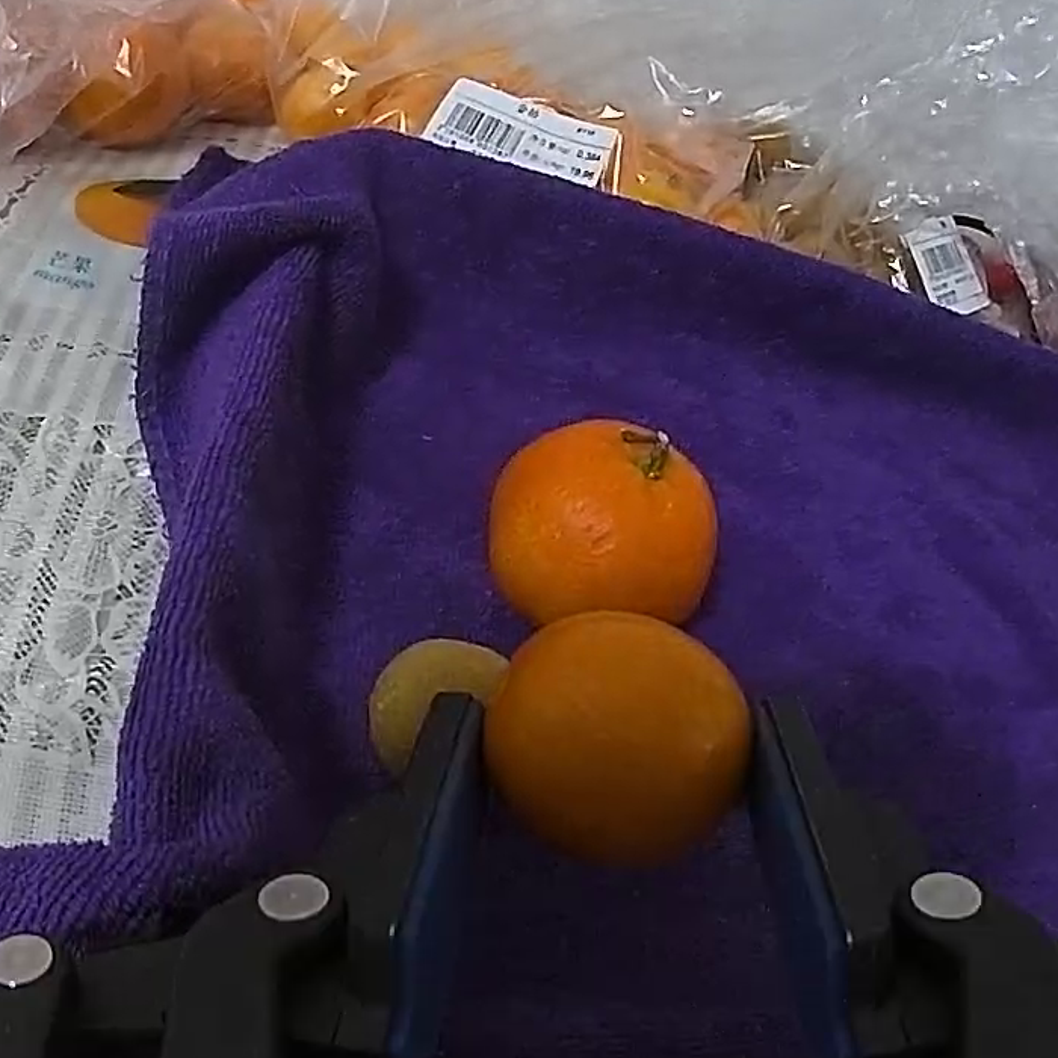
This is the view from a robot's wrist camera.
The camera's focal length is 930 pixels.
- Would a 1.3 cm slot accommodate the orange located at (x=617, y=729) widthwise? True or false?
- false
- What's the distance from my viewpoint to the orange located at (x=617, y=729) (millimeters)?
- about 106 mm
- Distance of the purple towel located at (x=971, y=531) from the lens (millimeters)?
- about 253 mm
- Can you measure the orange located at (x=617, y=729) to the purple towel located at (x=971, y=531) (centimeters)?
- about 18.0 cm
